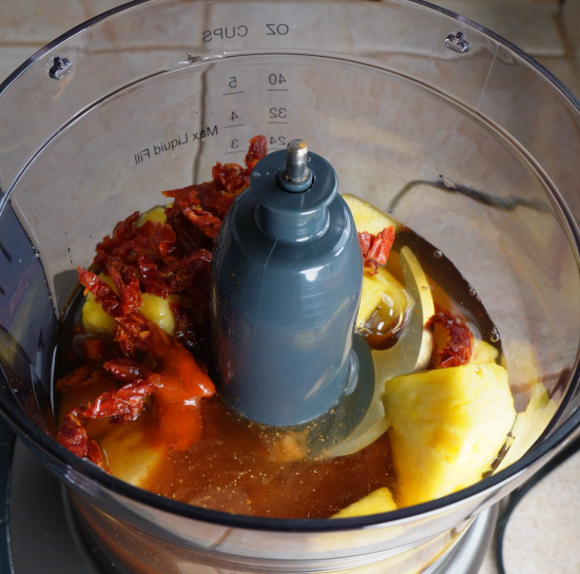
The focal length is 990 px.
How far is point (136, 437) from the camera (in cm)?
38.8
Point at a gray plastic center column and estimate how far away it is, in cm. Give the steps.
Pixel: (286, 290)
Opposite edges: (277, 425), (296, 140)
Size in the image = sqrt((296 - 277)^2 + (425 - 140)^2) = 286 px
Real size: about 9.8 cm
Depth = focal length * real size / size in the image = 990 * 9.8 / 286 = 33.9 cm
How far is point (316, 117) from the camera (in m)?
0.467
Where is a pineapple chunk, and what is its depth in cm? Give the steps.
Pixel: (446, 427)
Opposite edges: (398, 501), (493, 364)
Size in the image = sqrt((493 - 398)^2 + (501 - 364)^2) = 167 px
Real size: about 6.3 cm
Depth = focal length * real size / size in the image = 990 * 6.3 / 167 = 37.3 cm
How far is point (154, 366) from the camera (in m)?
0.392
